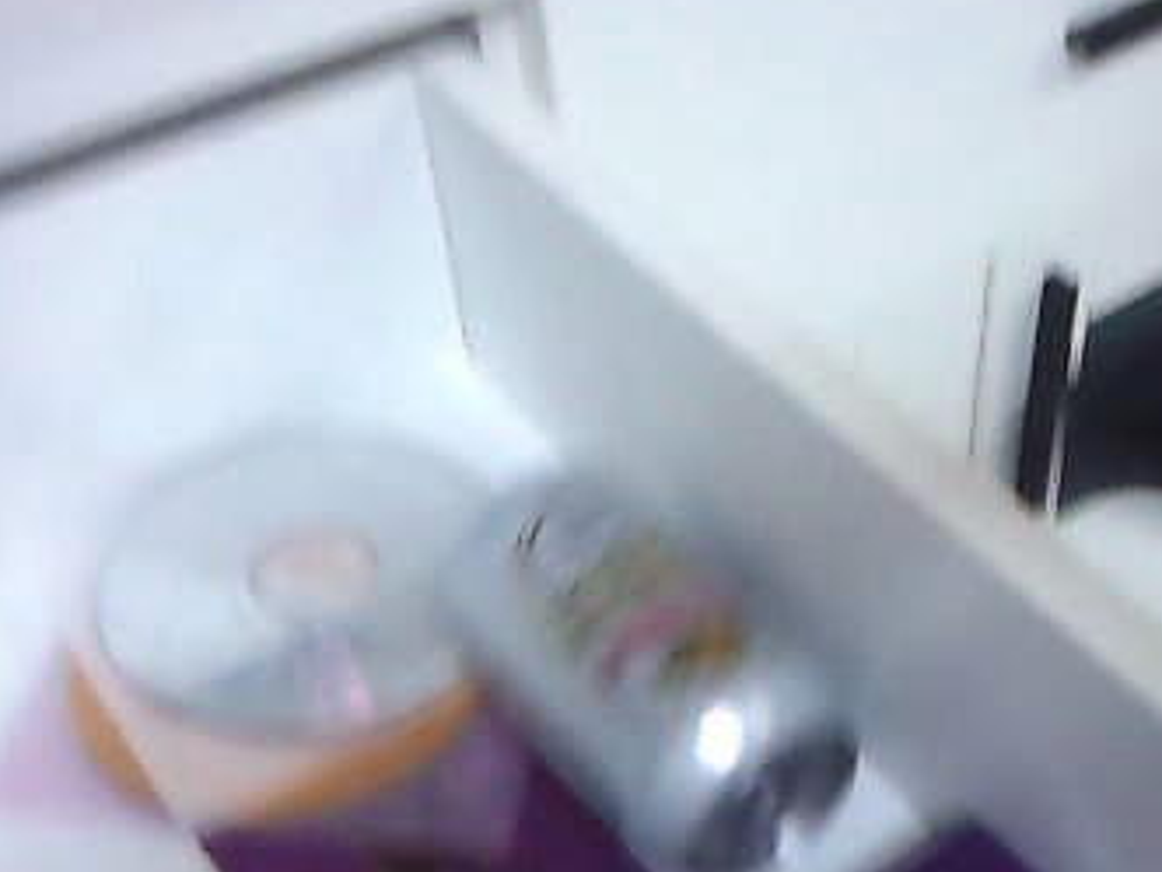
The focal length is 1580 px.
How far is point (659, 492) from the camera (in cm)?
45.6
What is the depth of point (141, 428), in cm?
45.5
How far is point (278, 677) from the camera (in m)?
0.439
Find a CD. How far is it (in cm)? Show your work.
Position in the image: (260, 600)
Edges: (107, 560), (433, 598)
Size in pixels = √((433 − 107)² + (598 − 560)²) = 328 px
Actual size ≈ 9.9 cm
Depth = focal length × actual size / size in pixels = 1580 × 9.9 / 328 = 47.7 cm
